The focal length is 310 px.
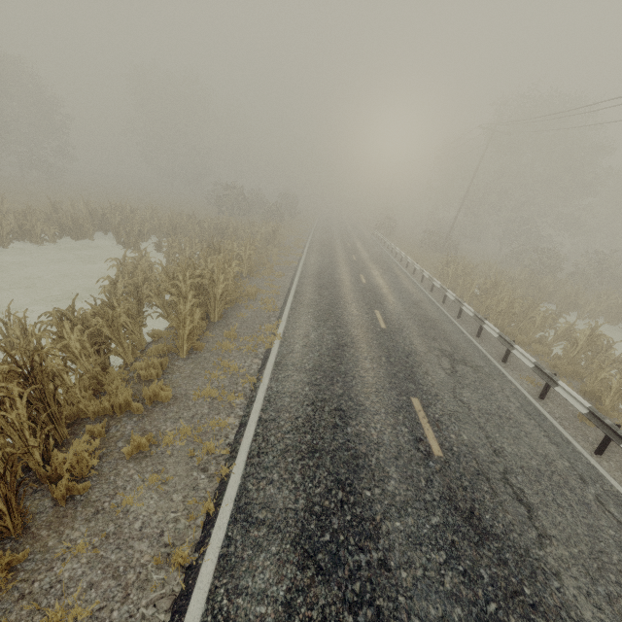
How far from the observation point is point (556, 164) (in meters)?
31.6

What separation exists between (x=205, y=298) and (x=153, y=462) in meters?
5.72

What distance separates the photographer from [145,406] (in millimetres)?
6312

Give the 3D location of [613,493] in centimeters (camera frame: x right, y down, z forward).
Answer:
(573, 345, 589)

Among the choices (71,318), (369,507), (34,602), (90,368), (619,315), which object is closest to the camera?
(34,602)

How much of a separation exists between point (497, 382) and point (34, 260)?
65.9 feet

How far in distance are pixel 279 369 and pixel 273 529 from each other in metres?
4.00

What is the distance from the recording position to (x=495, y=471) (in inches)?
228

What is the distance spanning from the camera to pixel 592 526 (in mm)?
5078

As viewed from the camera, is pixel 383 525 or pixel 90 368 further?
pixel 90 368

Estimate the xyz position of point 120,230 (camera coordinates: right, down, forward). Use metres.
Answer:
(-10.99, -4.61, 17.89)

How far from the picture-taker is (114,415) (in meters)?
5.98

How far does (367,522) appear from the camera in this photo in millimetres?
4520

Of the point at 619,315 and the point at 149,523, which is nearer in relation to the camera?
the point at 149,523

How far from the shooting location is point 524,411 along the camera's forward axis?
791 cm

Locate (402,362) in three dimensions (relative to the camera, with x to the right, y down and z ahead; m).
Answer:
(2.69, 1.52, 9.11)

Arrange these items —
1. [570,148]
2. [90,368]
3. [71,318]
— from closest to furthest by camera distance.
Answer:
[90,368]
[71,318]
[570,148]

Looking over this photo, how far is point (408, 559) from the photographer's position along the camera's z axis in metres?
4.12

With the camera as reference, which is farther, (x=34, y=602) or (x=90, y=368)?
(x=90, y=368)

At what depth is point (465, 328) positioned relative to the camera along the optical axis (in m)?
13.4
